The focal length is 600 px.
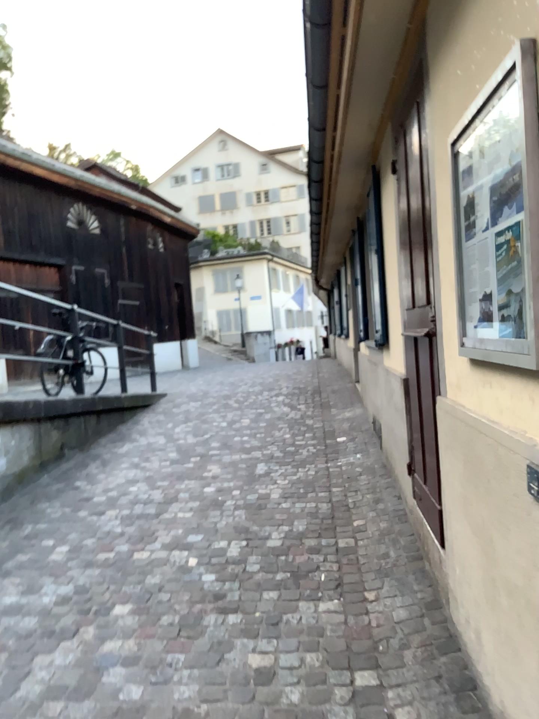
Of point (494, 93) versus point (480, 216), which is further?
point (480, 216)

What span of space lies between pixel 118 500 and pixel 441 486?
266cm

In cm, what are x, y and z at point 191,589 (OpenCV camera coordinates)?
(-39, 119, 302)

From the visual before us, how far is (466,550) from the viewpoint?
217 cm

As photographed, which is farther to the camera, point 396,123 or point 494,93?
point 396,123

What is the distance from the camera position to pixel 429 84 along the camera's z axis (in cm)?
237

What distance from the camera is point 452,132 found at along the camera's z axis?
1982 mm

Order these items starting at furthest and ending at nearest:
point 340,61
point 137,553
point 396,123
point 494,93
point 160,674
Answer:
point 137,553 → point 396,123 → point 340,61 → point 160,674 → point 494,93

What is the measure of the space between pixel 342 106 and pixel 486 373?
212 cm

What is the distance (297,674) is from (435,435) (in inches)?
48.4

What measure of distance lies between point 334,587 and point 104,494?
2.27m

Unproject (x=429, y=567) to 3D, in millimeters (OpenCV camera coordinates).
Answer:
(791, 1057, 2963)

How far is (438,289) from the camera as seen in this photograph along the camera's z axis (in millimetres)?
2418

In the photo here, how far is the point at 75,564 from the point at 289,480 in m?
1.82

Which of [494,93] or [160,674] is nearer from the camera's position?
[494,93]

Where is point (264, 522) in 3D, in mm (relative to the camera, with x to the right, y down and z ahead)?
(-28, 1082, 3830)

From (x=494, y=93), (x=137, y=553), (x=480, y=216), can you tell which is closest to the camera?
(x=494, y=93)

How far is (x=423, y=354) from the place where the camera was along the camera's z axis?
325 cm

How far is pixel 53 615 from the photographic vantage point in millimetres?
2863

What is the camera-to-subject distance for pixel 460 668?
2191 mm

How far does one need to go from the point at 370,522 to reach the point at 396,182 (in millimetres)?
2000

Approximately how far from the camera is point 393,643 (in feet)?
8.00

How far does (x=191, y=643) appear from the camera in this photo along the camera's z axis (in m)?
2.56
